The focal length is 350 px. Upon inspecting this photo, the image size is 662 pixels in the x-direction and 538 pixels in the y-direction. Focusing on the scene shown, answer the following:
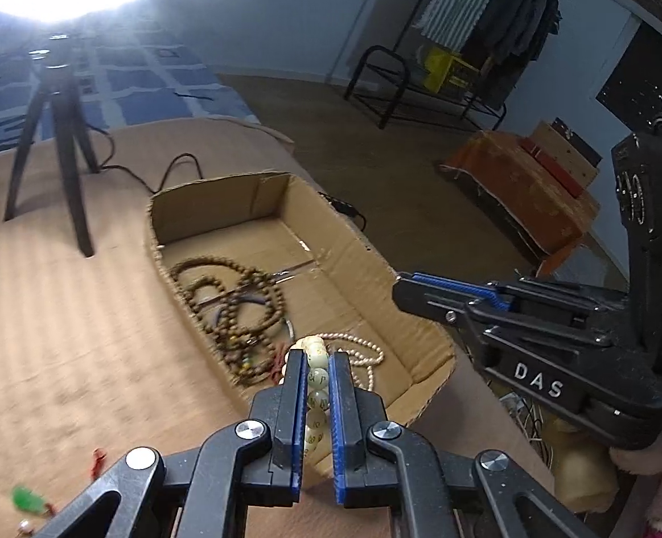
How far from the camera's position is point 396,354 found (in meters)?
0.329

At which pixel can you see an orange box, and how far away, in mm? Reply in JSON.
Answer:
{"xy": [525, 192], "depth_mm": 1353}

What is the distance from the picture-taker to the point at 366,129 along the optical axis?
1.650 meters

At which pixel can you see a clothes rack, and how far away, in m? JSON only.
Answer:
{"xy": [497, 21], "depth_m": 1.557}

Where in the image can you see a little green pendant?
[25,498]

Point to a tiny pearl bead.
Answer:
[24, 526]

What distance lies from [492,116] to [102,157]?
10.458 feet

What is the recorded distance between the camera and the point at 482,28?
5.404 feet

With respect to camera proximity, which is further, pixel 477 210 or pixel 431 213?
pixel 477 210

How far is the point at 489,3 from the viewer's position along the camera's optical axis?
151.6 cm

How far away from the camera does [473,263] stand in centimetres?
118.9

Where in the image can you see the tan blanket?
(1, 346)

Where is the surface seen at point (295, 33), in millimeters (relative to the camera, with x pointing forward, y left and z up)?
(1570, 174, 1259)

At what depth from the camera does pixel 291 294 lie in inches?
13.18

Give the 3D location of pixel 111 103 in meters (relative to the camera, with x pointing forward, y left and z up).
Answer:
(0.470, 0.372, 0.286)

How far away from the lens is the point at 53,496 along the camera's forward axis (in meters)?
0.139

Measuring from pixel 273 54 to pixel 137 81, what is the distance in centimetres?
131.6

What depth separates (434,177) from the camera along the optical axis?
61.22 inches

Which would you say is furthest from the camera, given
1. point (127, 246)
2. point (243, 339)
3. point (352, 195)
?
point (352, 195)

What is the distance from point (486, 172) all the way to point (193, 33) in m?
1.496

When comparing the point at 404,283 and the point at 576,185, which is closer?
the point at 404,283

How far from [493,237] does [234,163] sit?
1.271 meters
